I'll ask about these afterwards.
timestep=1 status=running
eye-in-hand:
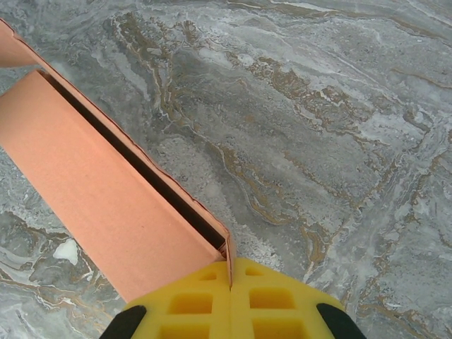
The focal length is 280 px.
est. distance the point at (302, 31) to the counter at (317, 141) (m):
0.123
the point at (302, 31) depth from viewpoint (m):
0.281
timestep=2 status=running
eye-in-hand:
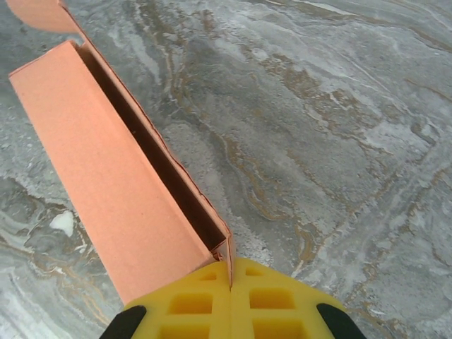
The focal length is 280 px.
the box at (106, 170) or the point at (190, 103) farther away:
point at (190, 103)
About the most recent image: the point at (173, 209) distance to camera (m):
0.115
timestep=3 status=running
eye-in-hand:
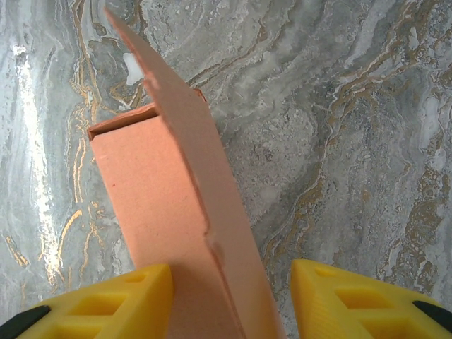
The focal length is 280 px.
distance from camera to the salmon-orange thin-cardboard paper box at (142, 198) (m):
0.090
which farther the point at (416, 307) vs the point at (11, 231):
point at (11, 231)
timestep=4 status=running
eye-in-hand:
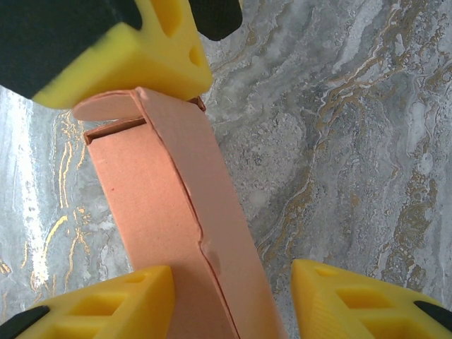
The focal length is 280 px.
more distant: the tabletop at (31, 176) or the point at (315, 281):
tabletop at (31, 176)
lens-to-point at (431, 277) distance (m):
0.217
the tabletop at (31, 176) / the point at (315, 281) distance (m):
0.187
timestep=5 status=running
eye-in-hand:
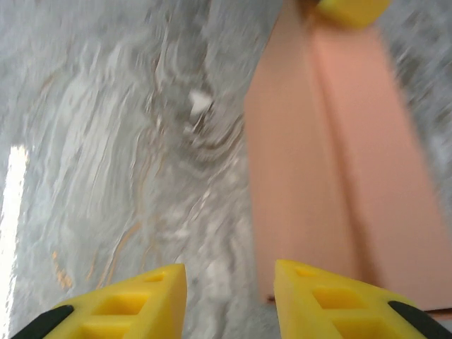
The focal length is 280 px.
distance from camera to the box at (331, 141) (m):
0.102
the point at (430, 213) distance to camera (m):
0.095
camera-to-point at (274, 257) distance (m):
0.150
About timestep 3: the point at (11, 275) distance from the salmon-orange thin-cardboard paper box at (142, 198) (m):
0.164
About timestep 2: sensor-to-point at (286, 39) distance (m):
0.278
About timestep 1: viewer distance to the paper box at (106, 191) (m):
0.121
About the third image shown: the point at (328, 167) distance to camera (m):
0.203
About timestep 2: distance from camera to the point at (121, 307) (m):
0.206
